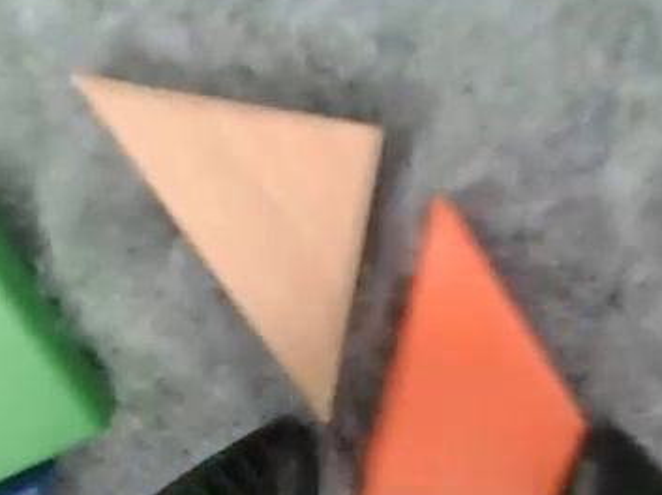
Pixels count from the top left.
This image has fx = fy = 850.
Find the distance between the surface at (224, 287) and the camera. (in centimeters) 11
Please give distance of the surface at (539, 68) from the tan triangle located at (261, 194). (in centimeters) 3
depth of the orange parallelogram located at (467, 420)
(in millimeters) 106
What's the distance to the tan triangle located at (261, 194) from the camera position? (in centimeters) 9
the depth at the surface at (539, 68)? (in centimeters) 9
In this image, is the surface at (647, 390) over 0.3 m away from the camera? no
